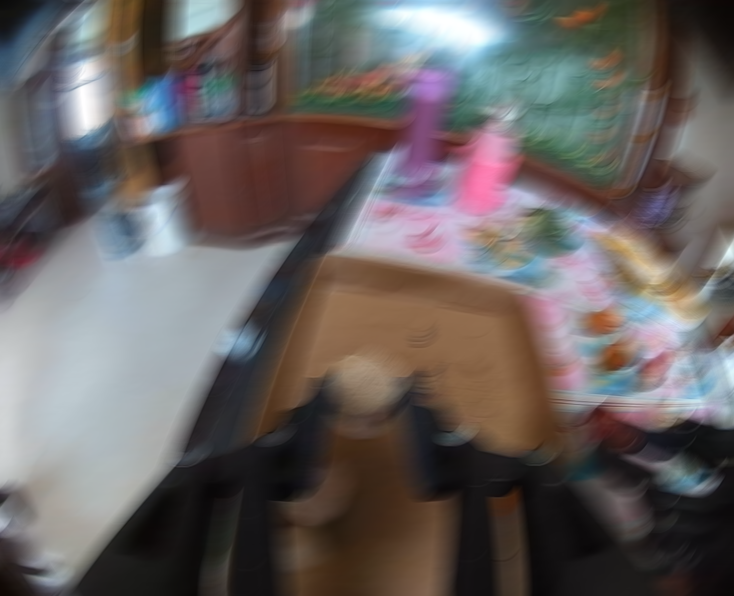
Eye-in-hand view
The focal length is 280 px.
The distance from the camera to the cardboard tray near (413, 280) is twenty-six centimetres.
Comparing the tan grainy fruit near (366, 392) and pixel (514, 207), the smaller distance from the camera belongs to the tan grainy fruit near (366, 392).
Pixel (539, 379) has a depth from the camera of twenty centimetres.
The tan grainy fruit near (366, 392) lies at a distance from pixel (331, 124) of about one hundred thirty-two centimetres.
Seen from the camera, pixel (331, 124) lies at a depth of one hundred eight centimetres.
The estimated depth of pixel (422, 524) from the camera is fourteen centimetres.
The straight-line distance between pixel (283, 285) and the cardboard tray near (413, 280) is thirteen centimetres.
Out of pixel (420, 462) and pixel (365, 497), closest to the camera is pixel (420, 462).
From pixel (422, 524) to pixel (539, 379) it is fifteen centimetres.
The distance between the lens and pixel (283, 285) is twenty-eight centimetres.
